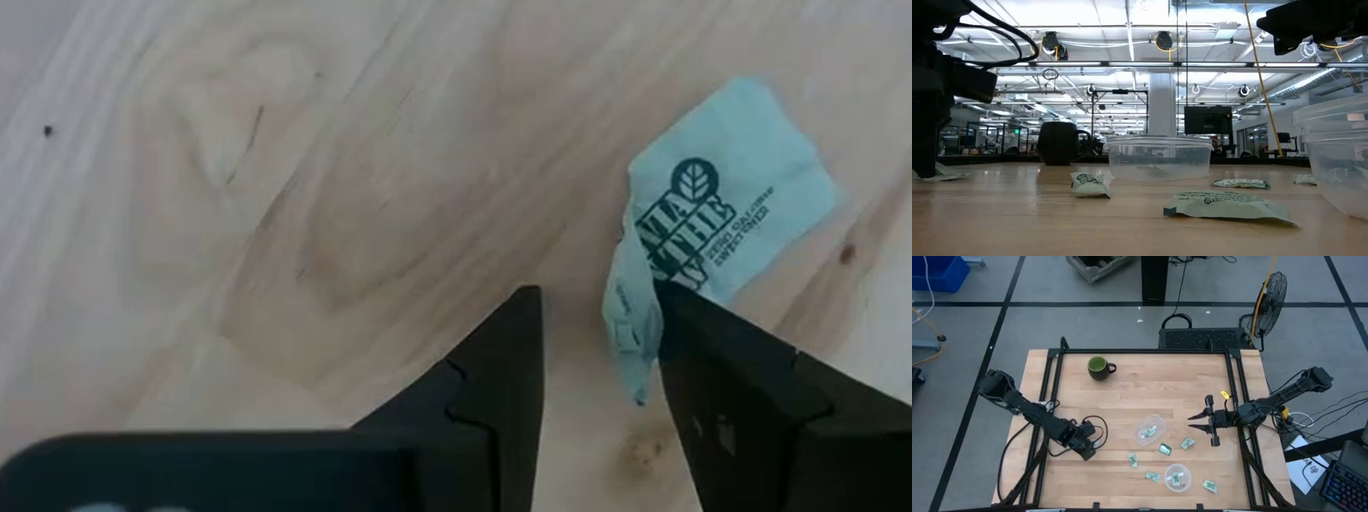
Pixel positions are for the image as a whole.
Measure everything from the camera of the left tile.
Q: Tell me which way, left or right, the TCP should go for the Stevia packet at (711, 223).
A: From the hand's current position, the Stevia packet at (711, 223) is to the right.
